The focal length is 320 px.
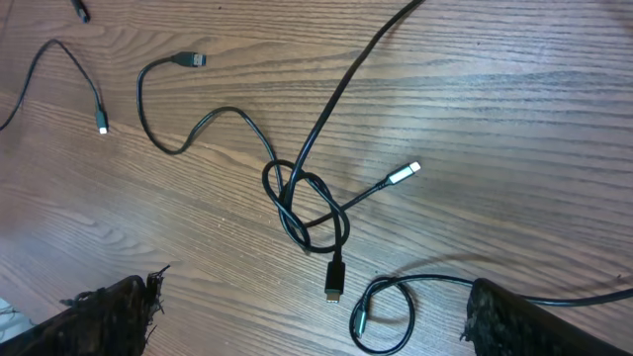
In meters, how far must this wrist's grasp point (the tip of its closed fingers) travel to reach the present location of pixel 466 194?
0.215

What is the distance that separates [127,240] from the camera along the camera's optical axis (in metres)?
0.461

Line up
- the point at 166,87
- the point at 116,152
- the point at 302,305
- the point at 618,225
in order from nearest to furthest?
the point at 618,225, the point at 302,305, the point at 166,87, the point at 116,152

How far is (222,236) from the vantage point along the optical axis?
38.5cm

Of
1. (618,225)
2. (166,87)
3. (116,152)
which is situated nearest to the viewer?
(618,225)

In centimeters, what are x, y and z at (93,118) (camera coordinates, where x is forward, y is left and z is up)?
(45.9, 31.8, 8.4)

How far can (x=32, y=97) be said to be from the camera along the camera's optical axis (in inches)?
20.41

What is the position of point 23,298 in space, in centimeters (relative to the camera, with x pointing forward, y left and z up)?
(61.5, 56.2, -23.6)

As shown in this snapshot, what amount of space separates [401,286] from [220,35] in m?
0.320

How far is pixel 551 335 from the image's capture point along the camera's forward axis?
64mm

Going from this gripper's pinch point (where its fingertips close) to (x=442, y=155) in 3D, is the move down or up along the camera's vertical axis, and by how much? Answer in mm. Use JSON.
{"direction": "up", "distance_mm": 52}

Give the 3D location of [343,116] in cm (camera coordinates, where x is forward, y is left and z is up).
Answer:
(30.3, -2.8, 5.7)

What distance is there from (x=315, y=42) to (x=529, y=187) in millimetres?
223

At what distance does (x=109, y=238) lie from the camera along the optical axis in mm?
478

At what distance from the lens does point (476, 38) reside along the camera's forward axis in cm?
24.9

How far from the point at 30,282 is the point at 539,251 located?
80.2cm

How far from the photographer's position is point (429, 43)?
264 mm

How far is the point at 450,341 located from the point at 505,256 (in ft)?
0.309

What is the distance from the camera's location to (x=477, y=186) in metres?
0.262

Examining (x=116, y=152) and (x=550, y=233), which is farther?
(x=116, y=152)

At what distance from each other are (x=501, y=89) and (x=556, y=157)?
0.212 feet

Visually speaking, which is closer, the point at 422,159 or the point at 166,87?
the point at 422,159

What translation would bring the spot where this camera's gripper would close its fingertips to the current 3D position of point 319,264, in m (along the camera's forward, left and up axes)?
(0.238, -0.007, -0.057)

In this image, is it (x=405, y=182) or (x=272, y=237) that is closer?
(x=405, y=182)

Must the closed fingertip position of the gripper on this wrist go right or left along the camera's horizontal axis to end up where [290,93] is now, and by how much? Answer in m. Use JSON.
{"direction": "left", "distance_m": 0.023}

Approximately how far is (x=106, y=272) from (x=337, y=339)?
381 mm

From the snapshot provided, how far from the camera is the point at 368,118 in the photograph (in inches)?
11.53
